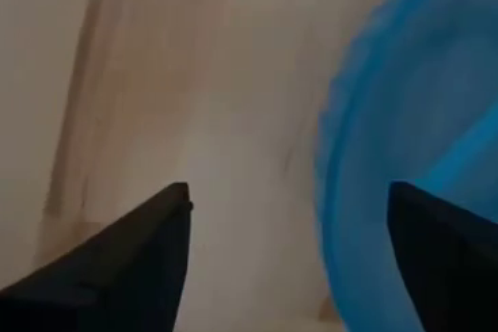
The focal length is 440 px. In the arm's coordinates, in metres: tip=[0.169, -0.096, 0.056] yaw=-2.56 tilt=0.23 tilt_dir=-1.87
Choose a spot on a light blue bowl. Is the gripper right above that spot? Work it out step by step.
Light blue bowl: pixel (497, 119)
Where the gripper would land: (250, 134)
Error right in the picture: about 0.103 m
Error up in the picture: about 0.005 m
Picture right, in the arm's axes = (cos(yaw), sin(yaw)) = (cos(-2.56), sin(-2.56)) = (-0.836, -0.549)
Picture up, in the arm's axes = (-sin(yaw), cos(yaw)) = (0.549, -0.836)
Move = error right * picture right + error up * picture up = 0.103 * (-0.836, -0.549) + 0.005 * (0.549, -0.836) = (-0.083, -0.061) m
Goal = tip + move = (0.169, -0.096) + (-0.083, -0.061) = (0.086, -0.157) m
Length of the move = sqrt((-0.083)^2 + (-0.061)^2) = 0.103 m
Lined up (within 0.02 m)? 0.103 >= 0.02, so no
